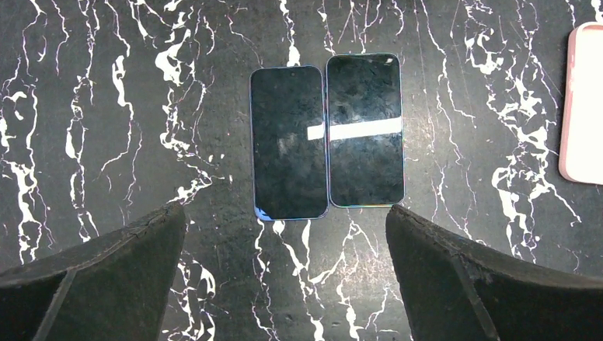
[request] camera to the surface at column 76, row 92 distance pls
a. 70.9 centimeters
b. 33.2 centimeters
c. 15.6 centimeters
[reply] b
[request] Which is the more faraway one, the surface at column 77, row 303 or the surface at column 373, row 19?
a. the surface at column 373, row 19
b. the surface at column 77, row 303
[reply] a
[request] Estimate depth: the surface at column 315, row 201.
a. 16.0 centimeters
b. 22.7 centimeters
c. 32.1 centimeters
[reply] c
